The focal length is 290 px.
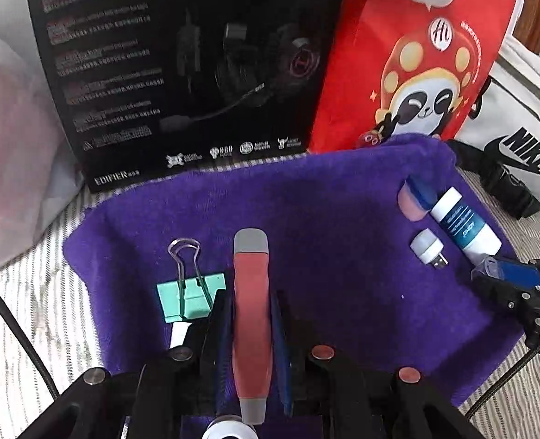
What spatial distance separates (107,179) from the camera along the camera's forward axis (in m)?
0.208

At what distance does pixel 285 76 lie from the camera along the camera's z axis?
0.651 ft

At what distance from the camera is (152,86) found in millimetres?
164

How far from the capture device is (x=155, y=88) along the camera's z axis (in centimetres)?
16.7

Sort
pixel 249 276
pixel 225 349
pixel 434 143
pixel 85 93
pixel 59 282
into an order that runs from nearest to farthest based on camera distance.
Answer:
pixel 225 349, pixel 249 276, pixel 85 93, pixel 59 282, pixel 434 143

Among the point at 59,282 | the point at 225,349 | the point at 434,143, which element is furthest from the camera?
the point at 434,143

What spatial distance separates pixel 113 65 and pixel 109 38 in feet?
0.062

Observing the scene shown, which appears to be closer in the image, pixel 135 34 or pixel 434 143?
pixel 135 34

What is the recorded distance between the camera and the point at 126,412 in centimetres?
6.0

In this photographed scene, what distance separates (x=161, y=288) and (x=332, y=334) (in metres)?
0.112

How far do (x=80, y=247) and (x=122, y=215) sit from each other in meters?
0.036

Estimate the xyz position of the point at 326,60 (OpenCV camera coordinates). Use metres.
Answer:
(0.046, -0.126, 0.198)

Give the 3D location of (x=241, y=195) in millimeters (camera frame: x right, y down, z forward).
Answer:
(-21, -17, 204)

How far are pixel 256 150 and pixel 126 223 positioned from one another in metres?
0.132

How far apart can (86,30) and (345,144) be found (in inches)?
9.13

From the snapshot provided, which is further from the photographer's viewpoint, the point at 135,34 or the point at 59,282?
the point at 59,282

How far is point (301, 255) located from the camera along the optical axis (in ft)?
0.666

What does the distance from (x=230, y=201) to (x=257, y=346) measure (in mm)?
118

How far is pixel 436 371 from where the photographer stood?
16.1cm

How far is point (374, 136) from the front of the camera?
0.843ft

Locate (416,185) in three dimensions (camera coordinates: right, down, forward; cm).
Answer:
(12.8, -3.0, 22.3)

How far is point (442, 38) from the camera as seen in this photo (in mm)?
186

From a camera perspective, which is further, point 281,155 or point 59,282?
point 281,155
